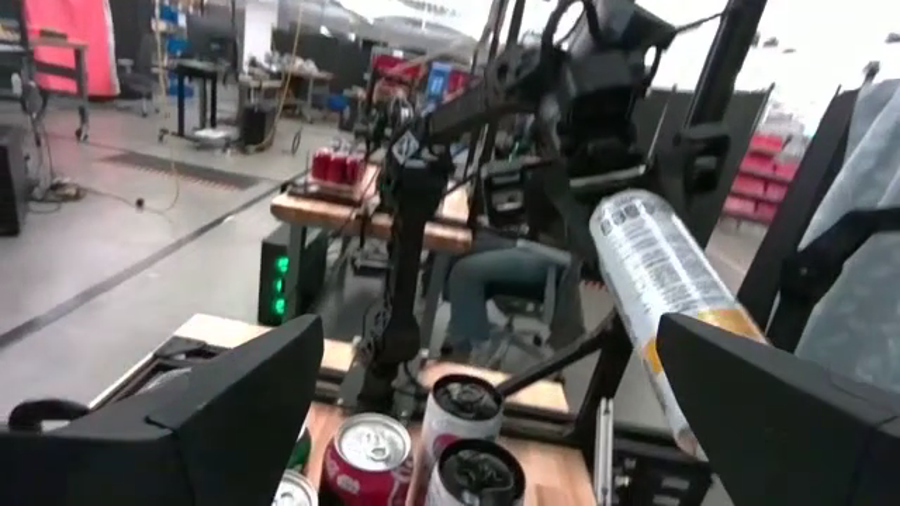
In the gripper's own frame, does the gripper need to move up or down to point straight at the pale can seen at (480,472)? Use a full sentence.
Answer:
To aim directly at the pale can seen at (480,472), the end effector must shift, in its own frame, down.
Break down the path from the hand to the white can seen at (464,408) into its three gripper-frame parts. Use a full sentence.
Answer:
Your fingertips get to the white can seen at (464,408) if you move the hand 2 mm left, 162 mm down and 178 mm forward.
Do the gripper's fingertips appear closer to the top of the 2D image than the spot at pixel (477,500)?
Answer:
Yes.
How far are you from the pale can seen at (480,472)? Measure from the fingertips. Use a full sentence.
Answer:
From the end effector fingertips to the pale can seen at (480,472) it is 204 mm.
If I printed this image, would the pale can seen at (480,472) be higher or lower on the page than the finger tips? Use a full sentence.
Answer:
The pale can seen at (480,472) is lower in the image.
